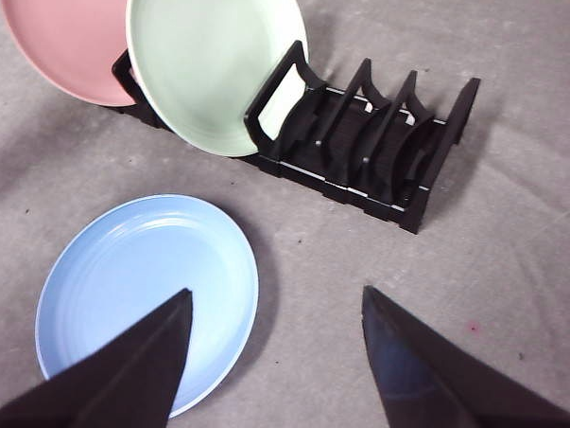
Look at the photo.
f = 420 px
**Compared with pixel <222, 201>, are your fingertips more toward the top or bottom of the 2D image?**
Bottom.

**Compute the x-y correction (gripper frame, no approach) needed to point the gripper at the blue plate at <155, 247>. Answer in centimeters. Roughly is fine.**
Left 12 centimeters, down 12 centimeters.

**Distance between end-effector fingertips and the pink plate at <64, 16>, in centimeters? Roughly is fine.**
45 centimeters.

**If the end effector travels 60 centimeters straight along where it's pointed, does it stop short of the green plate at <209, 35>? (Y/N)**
N.

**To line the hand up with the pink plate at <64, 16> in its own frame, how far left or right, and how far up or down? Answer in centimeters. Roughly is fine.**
Left 22 centimeters, up 9 centimeters.

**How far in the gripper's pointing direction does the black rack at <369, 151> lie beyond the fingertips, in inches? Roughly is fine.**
9 inches.

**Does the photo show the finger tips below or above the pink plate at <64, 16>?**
Below.

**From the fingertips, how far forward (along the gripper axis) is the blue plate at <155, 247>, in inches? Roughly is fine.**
10 inches.

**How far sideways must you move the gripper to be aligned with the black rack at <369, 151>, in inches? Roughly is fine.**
Right 3 inches.

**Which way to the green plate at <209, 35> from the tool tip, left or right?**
Left.

